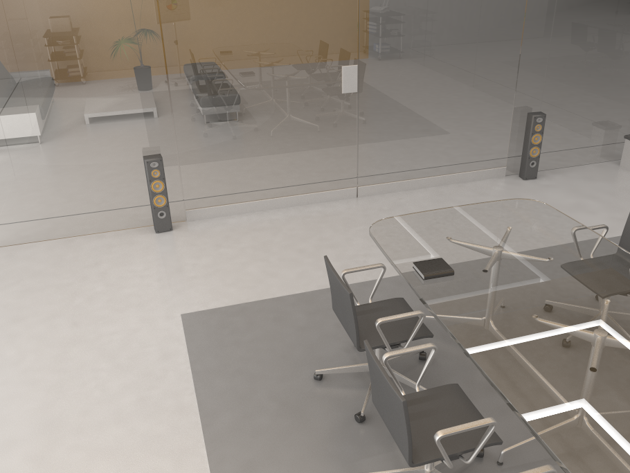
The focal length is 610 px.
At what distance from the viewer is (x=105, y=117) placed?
5.21 meters

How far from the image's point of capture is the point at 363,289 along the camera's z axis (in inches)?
183

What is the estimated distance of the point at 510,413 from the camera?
11.3ft

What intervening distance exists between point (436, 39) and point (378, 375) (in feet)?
13.3

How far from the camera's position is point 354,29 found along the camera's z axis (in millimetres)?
5479

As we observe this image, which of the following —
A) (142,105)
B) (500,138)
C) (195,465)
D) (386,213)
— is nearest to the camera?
(195,465)

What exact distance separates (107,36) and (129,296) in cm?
210

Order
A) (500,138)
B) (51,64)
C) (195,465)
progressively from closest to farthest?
(195,465), (51,64), (500,138)

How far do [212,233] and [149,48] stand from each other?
166 centimetres

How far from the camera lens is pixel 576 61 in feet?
20.7

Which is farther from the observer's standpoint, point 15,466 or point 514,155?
point 514,155

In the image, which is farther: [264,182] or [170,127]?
[264,182]

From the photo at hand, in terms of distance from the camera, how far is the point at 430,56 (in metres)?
5.80

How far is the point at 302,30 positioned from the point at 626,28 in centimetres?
347

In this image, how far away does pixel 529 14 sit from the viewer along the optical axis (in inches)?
233

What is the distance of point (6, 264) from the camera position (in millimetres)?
5142

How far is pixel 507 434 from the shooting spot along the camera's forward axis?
3299 millimetres

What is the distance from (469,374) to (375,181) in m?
2.85

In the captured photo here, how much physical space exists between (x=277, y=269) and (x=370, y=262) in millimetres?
767

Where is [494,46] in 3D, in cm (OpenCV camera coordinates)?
(174, -184, 595)

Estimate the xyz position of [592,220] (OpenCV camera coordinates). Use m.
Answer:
(2.55, -0.15, 5.63)

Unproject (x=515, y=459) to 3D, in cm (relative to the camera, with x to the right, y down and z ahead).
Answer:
(103, 115, 314)

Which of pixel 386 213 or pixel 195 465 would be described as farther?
pixel 386 213
